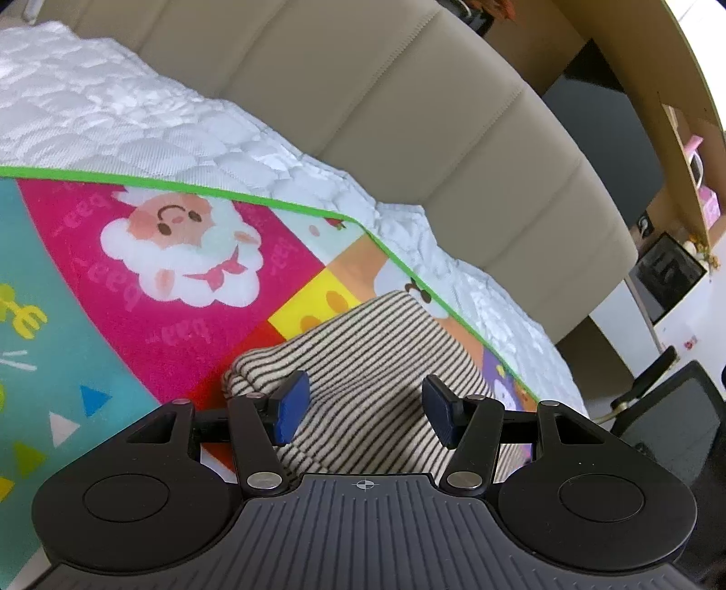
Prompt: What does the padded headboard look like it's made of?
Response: It looks like it's covered in leather or faux leather.

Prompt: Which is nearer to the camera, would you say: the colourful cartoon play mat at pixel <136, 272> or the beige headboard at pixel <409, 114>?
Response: the colourful cartoon play mat

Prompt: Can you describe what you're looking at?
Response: I see a striped cloth in front of my gripper, lying on a colourful cartoon mat on a bed, with a padded headboard behind it and a desk area off to the right.

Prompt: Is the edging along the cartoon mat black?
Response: No, it's green.

